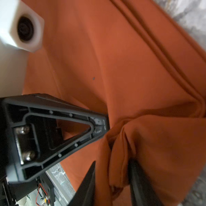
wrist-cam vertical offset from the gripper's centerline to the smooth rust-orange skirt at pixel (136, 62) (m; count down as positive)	-0.08
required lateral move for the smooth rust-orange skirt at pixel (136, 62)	right
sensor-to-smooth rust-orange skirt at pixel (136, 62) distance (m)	0.08
